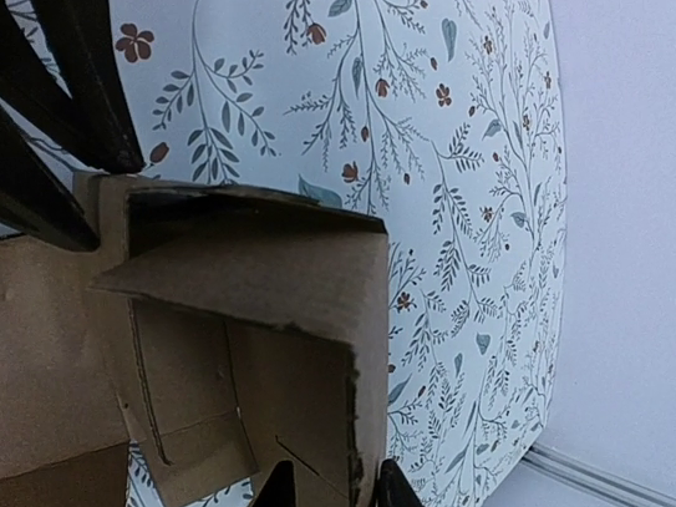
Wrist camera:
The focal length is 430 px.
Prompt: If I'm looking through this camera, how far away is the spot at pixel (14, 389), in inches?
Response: 5.2

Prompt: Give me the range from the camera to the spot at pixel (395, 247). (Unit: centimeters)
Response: 26.3

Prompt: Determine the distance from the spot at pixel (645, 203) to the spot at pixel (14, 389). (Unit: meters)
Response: 0.534

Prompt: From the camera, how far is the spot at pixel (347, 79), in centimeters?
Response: 21.7

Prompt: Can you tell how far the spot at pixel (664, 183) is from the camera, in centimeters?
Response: 35.1

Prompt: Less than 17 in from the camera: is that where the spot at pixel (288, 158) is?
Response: Yes.

